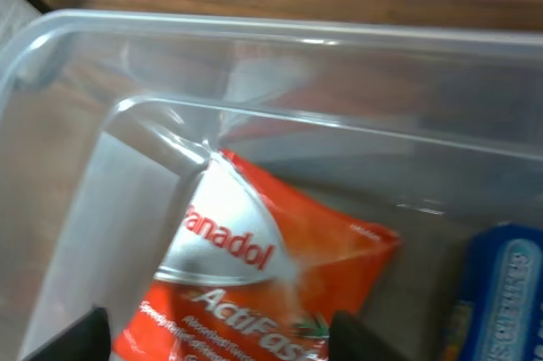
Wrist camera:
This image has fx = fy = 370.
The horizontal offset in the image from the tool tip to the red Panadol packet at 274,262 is 1.7 cm to the right.
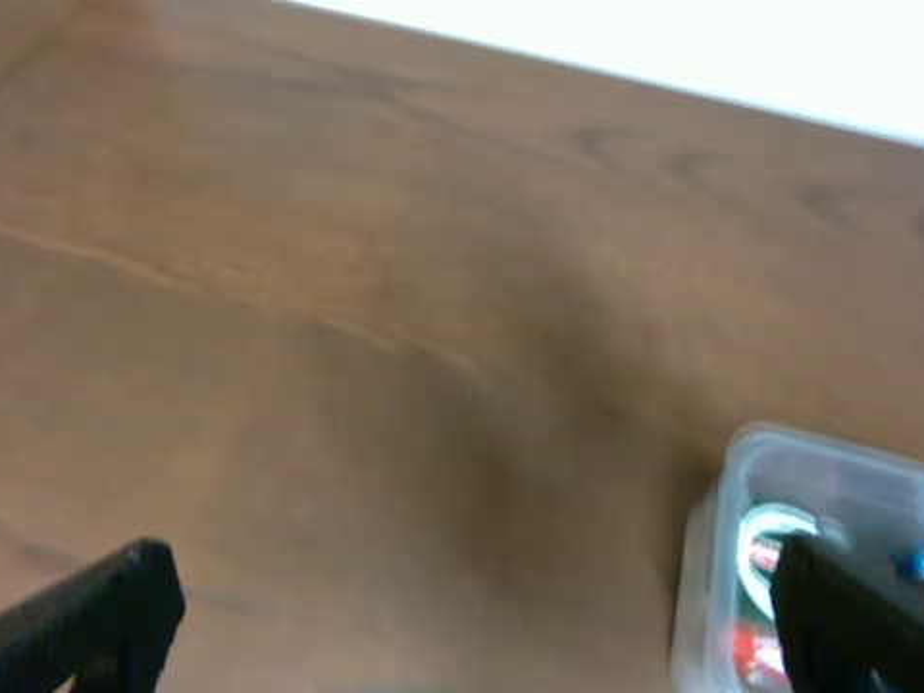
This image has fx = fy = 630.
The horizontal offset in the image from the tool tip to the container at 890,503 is 22.5 cm to the right.
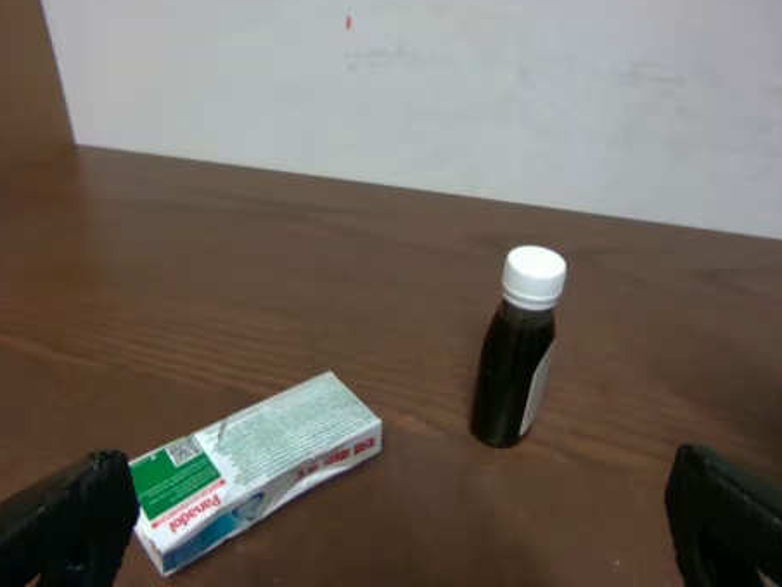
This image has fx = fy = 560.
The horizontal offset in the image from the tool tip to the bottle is 6.5 cm to the right.
